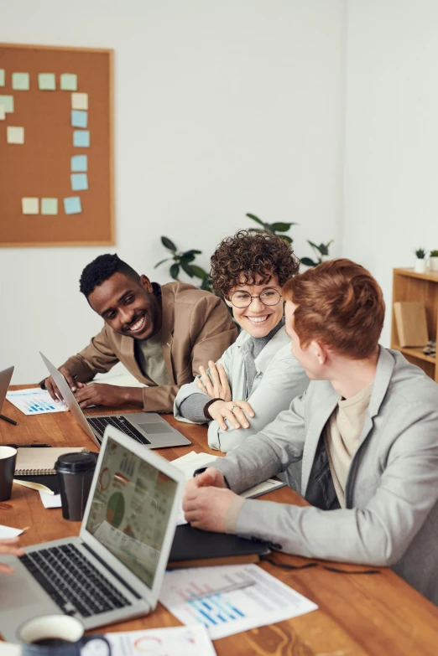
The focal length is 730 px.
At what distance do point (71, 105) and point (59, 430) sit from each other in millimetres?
2731

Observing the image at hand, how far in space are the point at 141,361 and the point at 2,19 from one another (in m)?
2.45

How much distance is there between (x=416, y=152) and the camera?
156 inches

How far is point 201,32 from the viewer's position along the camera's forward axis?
441 centimetres

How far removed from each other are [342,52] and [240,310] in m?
3.22

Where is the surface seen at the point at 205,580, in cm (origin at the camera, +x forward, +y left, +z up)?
(119, 2, -41)

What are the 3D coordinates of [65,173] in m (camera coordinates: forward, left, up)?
(4.32, 0.91, 0.92)

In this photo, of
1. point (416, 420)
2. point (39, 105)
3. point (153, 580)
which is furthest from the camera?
point (39, 105)

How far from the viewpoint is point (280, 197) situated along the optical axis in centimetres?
471

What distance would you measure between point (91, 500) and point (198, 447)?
26.1 inches

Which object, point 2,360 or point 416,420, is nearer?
point 416,420

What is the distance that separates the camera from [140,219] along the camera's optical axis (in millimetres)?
4473

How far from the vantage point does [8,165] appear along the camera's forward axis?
4230mm

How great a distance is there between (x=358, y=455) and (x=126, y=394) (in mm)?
1094

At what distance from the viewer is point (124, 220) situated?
4453mm

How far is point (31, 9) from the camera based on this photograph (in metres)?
4.12

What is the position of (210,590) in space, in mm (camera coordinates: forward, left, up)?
(1151, 14, -415)

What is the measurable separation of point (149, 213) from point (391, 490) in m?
3.46

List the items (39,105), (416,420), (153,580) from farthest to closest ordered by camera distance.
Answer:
(39,105) → (416,420) → (153,580)

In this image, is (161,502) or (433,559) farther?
(433,559)

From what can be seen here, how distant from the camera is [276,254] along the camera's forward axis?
2094 mm

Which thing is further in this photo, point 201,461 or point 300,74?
point 300,74

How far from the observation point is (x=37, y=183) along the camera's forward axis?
14.1 ft
